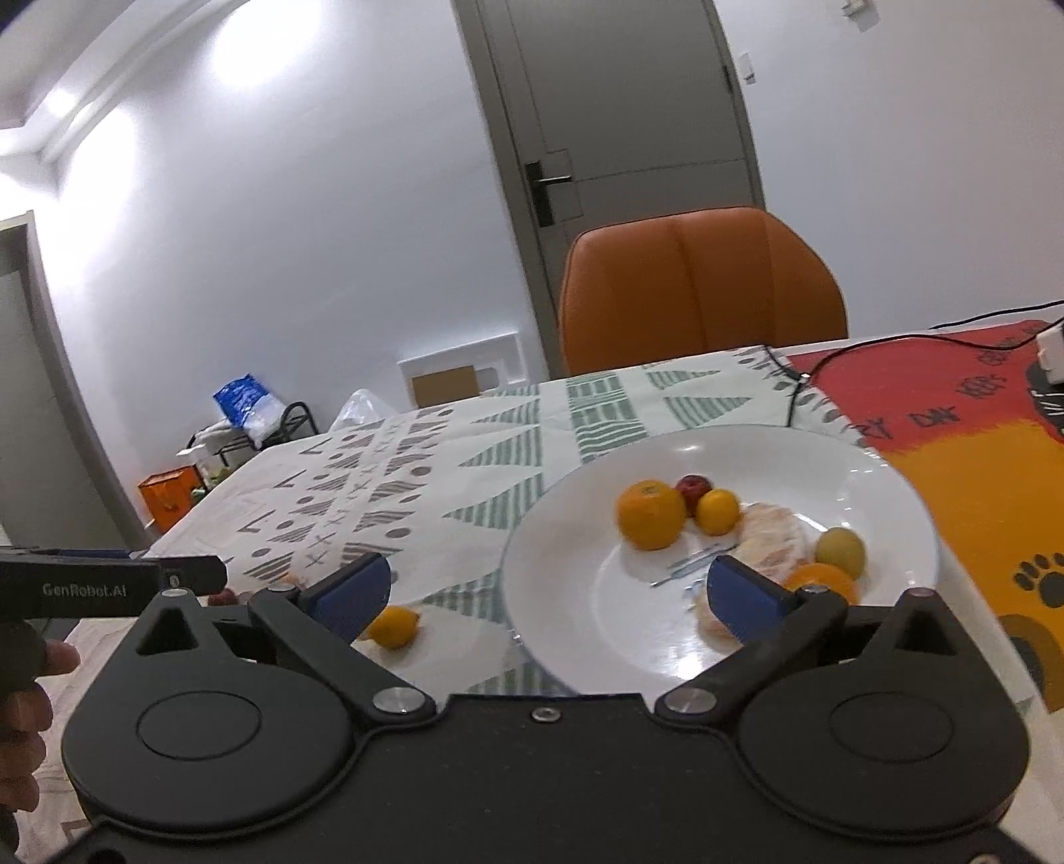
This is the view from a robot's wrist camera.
Q: What gripper opening do I need for the orange at x=652, y=511 in m?
A: Looks like 0.038 meters.
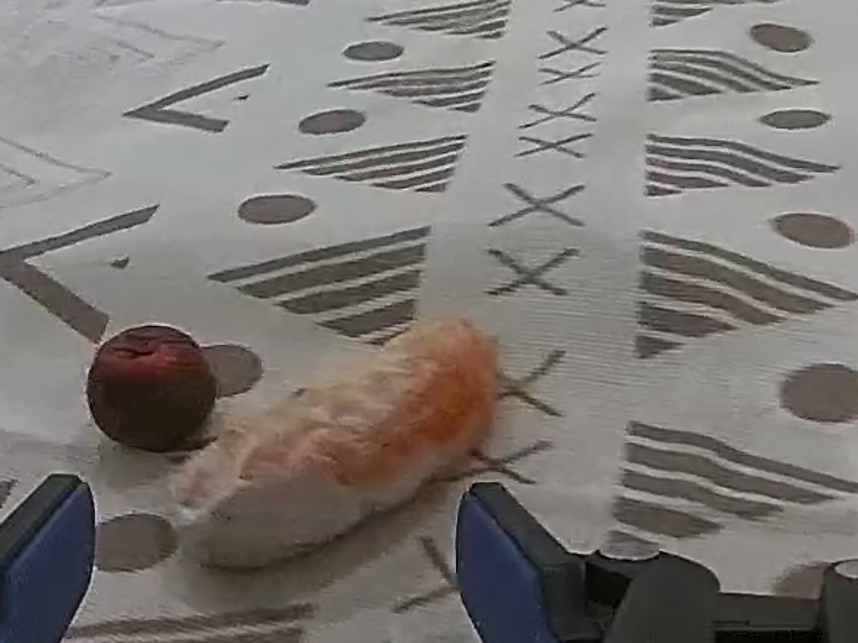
Q: What gripper opening do I need for the red fruit in m?
A: Looks like 0.026 meters.
